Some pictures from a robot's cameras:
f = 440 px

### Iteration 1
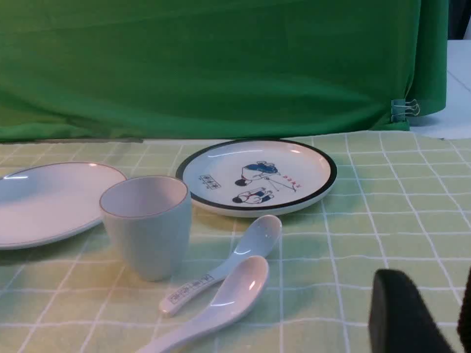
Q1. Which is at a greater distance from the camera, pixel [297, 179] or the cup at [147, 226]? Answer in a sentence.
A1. Pixel [297, 179] is deeper.

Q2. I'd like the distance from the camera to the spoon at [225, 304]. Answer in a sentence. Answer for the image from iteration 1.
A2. The depth is 13.9 inches.


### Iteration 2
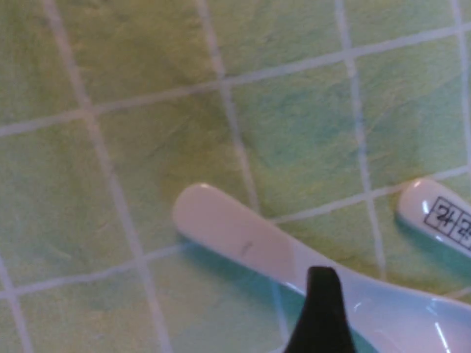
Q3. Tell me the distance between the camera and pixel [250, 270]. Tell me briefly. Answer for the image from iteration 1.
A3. Depth: 14.2 inches.

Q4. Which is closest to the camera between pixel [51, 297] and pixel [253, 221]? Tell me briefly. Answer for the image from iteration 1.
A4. Looks like pixel [51, 297].

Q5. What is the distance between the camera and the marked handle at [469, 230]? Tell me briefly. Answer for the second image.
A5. Approximately 5.8 inches.

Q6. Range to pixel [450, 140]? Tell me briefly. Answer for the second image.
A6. Maybe 5.9 inches.

